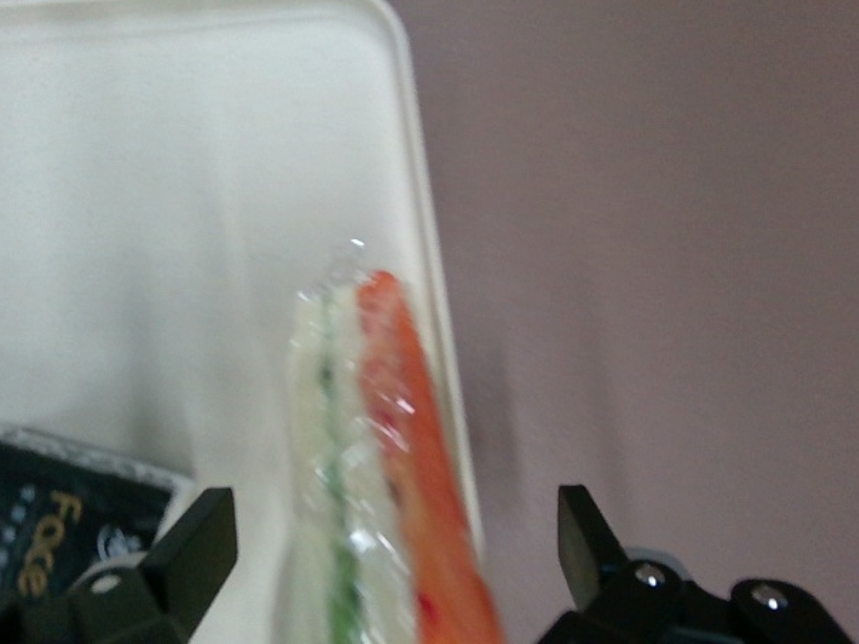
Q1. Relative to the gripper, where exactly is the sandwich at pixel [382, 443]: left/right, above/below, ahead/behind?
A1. 0.3 inches left, 0.2 inches up, 0.8 inches forward

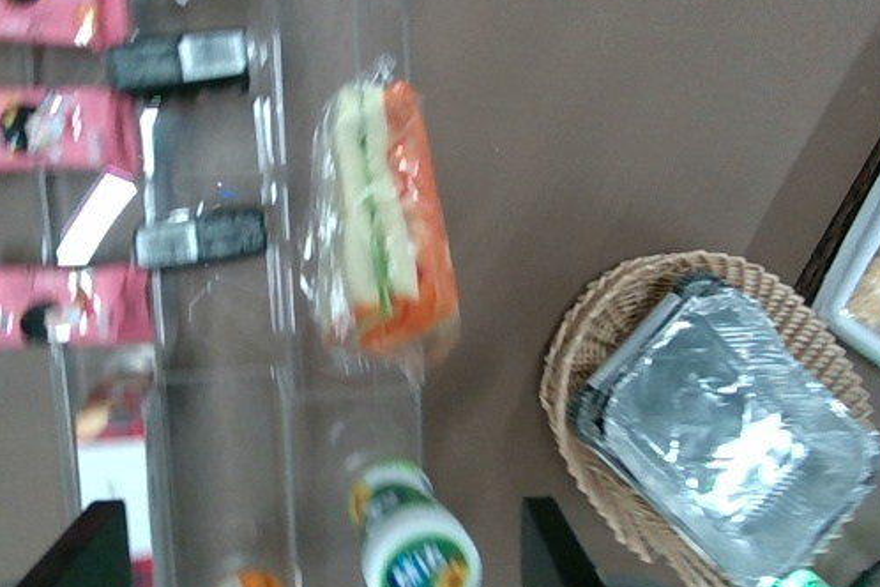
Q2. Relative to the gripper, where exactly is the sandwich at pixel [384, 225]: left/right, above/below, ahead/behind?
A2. 0.5 inches right, 2.1 inches up, 6.3 inches forward

